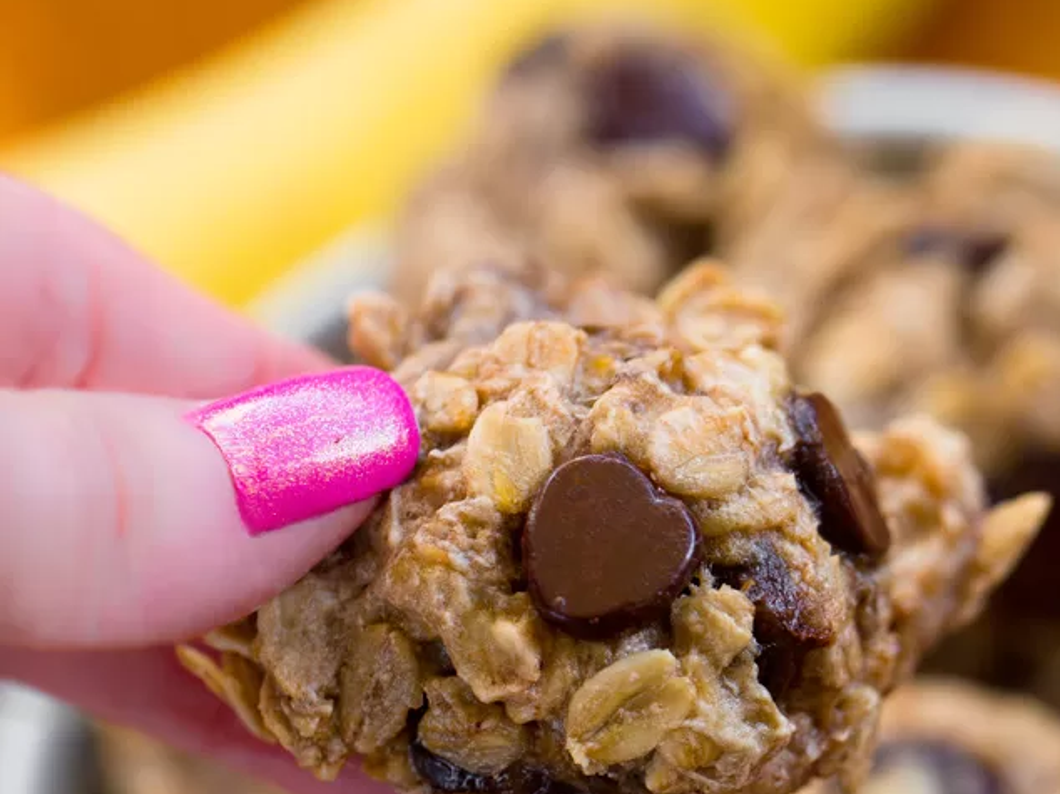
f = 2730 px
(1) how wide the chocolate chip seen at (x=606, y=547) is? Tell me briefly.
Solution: Somewhere near 1.1 cm.
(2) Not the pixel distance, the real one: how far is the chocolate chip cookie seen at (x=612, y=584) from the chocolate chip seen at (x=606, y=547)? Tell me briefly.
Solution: Close to 0.2 cm.
